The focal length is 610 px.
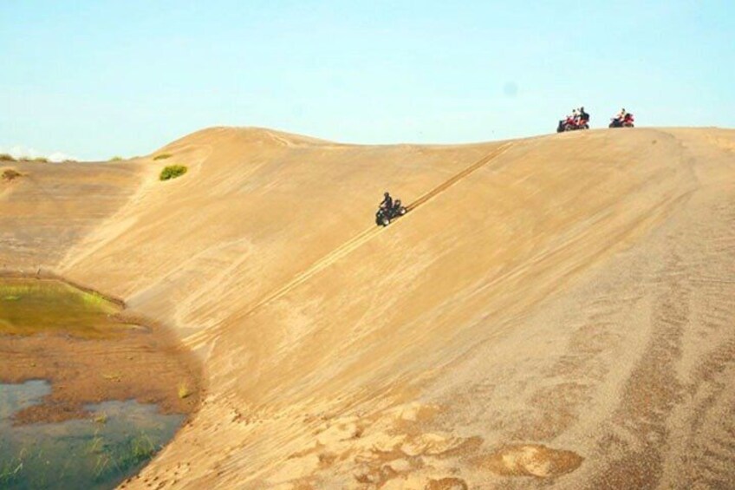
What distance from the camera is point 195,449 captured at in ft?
42.0

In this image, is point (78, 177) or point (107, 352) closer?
point (107, 352)

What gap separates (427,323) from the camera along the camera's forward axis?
14430 mm

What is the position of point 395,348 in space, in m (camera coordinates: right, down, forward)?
(0.62, 2.26, 13.44)

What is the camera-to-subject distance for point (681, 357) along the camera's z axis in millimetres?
7477

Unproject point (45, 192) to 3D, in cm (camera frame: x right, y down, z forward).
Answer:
(-2326, -382, 4431)

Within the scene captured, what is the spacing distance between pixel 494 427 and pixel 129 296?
85.8 ft

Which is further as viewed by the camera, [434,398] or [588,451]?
[434,398]

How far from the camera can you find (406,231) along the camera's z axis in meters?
24.7

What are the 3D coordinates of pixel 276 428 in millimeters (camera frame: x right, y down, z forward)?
(-1699, 3414, 11398)

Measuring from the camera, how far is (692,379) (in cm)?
697

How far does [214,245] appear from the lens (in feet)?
104

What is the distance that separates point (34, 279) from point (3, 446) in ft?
75.1

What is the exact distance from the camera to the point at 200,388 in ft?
58.1

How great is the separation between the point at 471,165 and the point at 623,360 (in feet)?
82.0

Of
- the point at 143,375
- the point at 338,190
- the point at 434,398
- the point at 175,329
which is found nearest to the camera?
the point at 434,398

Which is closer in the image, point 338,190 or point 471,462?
point 471,462

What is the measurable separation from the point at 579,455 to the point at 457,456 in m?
1.27

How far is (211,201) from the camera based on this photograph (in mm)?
39844

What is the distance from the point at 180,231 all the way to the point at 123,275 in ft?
13.8

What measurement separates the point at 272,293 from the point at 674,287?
1664cm

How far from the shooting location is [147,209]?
42969 millimetres

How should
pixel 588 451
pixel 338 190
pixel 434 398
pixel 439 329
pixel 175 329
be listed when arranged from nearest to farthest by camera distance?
pixel 588 451, pixel 434 398, pixel 439 329, pixel 175 329, pixel 338 190
